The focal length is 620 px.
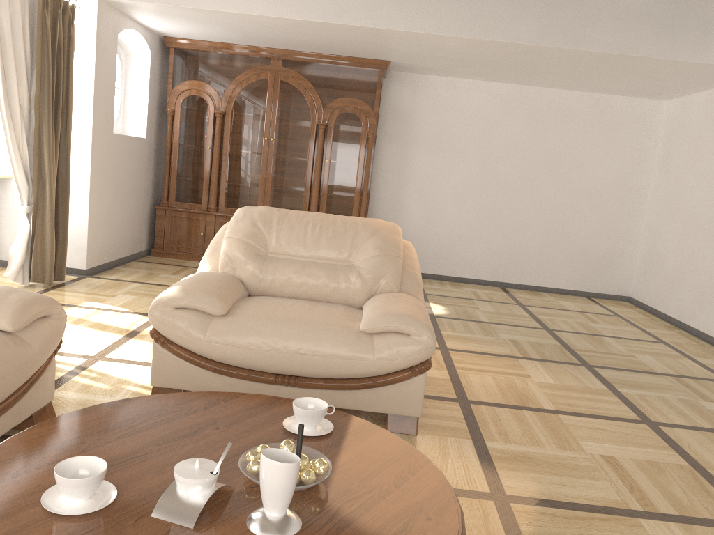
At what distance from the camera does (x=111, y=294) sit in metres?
4.81

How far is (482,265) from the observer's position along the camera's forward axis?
7227 mm

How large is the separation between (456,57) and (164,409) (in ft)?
15.9

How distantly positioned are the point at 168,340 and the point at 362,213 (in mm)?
4022

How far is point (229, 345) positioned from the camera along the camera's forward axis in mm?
2740

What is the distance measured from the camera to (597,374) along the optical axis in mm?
4111

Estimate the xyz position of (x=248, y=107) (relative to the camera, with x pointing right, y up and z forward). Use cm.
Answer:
(-114, 168, 650)

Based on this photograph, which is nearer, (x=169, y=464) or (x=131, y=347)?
(x=169, y=464)

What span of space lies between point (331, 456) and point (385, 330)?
1126 millimetres

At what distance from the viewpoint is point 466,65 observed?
615 cm

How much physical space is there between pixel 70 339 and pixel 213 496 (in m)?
2.60

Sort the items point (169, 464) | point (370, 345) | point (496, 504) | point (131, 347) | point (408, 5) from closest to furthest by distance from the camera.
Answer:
point (169, 464)
point (496, 504)
point (370, 345)
point (131, 347)
point (408, 5)

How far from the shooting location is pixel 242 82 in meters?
6.45

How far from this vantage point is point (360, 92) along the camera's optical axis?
644cm

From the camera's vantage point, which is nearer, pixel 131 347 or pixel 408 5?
pixel 131 347

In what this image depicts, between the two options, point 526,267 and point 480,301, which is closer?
point 480,301

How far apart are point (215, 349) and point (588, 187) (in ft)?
18.2

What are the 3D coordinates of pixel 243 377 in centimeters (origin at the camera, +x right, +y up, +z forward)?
(-51, -50, 279)

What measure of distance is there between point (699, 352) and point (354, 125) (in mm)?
3856

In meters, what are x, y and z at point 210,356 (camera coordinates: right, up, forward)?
(-0.65, -0.40, 2.76)

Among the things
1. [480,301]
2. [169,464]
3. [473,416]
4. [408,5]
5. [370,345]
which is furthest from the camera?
[480,301]

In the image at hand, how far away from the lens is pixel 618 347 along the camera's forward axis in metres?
4.93

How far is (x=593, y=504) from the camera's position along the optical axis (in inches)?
93.0
